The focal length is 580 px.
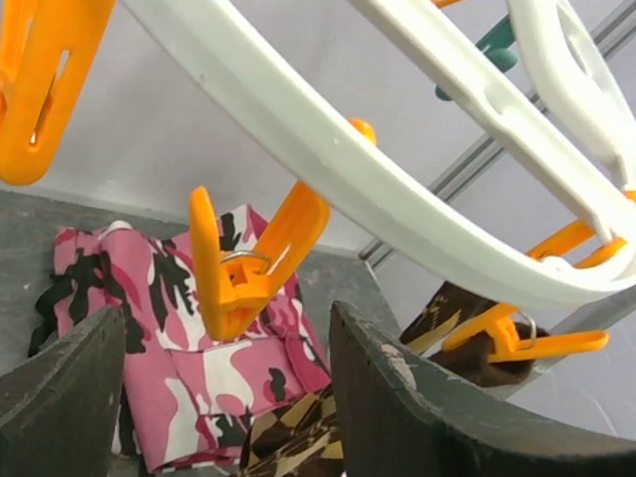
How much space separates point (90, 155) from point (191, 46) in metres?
0.565

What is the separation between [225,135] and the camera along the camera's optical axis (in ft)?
2.207

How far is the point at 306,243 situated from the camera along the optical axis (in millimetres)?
146

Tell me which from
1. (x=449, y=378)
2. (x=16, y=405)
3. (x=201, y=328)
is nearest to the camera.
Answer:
(x=16, y=405)

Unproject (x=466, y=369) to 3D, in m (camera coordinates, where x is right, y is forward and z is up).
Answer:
(0.058, 0.238, -0.052)

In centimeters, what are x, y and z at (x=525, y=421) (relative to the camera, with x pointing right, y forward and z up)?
(2.7, 8.1, -2.4)

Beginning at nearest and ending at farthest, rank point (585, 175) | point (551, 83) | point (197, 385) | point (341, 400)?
point (341, 400) → point (585, 175) → point (551, 83) → point (197, 385)

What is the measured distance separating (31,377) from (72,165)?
58.5 cm

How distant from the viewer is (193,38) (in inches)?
4.17

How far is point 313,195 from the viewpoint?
0.136m

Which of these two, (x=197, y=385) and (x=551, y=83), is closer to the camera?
(x=551, y=83)

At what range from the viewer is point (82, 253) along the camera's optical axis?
0.539 m

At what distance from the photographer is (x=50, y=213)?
23.25 inches

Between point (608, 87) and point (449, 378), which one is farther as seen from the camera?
point (608, 87)

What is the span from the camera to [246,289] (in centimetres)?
14.7

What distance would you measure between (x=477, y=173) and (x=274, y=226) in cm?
76.4

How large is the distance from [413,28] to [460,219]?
3.06 inches

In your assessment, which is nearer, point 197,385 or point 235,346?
point 197,385

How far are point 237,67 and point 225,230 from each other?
1.910 ft

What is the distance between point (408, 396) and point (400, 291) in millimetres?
842

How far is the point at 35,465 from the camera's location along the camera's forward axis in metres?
0.075

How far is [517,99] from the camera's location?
0.663 feet

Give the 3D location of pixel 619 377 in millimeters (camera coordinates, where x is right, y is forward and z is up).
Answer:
(333, 697, -156)
